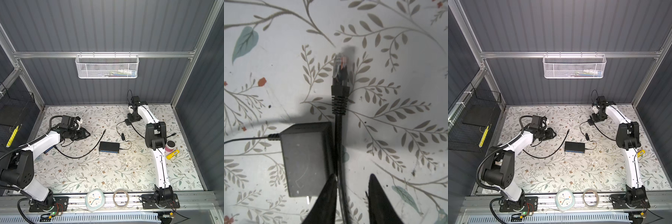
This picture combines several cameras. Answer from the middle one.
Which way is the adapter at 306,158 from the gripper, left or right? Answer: left
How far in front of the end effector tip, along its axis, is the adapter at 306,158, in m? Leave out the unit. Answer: 0.006
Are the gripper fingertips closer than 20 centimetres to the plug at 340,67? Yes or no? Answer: Yes.
